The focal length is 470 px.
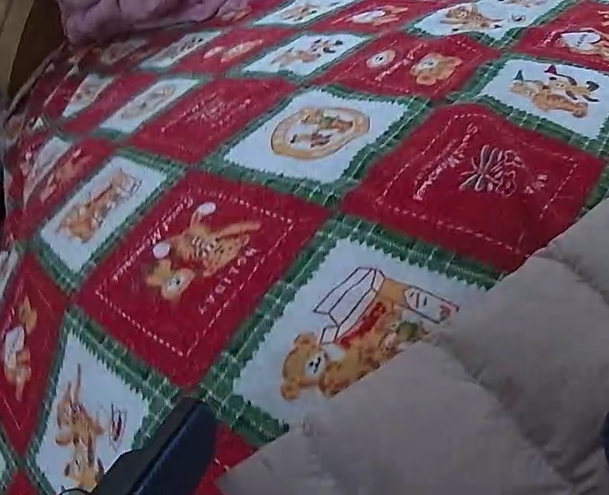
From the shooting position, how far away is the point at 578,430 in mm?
94

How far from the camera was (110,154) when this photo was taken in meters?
0.303

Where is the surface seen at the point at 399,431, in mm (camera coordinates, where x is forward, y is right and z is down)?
(110, 23, 47)

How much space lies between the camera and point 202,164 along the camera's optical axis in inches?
9.72

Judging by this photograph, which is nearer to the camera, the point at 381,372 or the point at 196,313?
the point at 381,372

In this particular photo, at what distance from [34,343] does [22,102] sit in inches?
25.56

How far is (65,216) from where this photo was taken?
0.867 feet

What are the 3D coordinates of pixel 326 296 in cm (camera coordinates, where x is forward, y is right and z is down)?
(16.3, 0.8, 1.7)

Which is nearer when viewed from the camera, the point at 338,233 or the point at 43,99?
the point at 338,233

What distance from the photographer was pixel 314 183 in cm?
20.7

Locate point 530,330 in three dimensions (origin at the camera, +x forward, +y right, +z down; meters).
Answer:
(0.115, 0.061, 0.023)

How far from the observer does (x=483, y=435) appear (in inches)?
4.02

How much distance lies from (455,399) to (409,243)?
71mm

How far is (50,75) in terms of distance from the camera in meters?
0.668

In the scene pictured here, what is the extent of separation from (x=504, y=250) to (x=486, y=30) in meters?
0.216

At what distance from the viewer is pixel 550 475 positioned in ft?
0.296

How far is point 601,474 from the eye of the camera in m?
0.085

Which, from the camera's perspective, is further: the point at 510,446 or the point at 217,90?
the point at 217,90

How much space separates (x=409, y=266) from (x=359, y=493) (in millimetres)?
82

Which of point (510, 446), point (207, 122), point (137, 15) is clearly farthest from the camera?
point (137, 15)

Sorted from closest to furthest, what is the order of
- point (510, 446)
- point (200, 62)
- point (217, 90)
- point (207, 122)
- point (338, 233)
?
point (510, 446), point (338, 233), point (207, 122), point (217, 90), point (200, 62)

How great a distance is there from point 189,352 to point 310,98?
0.167 metres

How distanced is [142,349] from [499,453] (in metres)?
0.134
